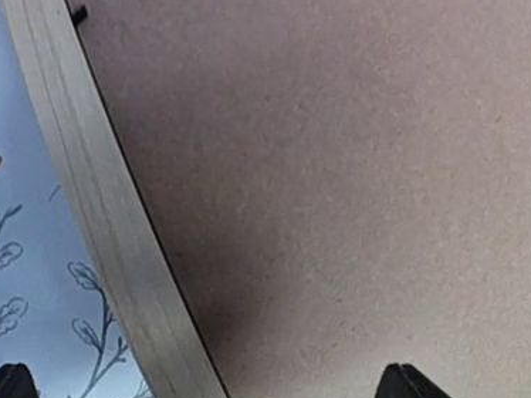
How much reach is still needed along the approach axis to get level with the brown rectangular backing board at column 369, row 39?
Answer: roughly 0.087 m
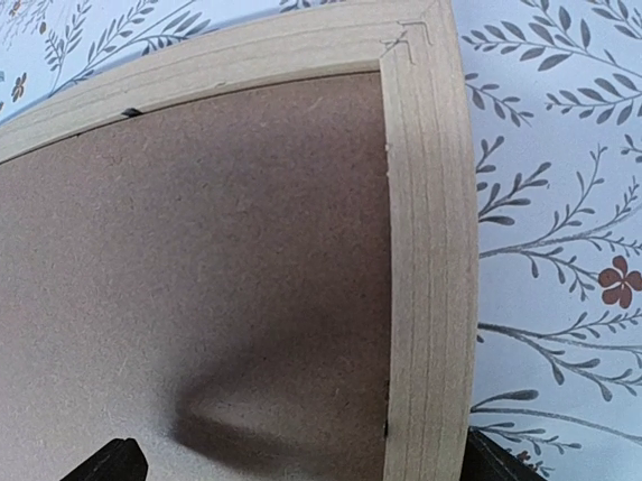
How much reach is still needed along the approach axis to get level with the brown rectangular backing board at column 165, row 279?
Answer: roughly 0.033 m
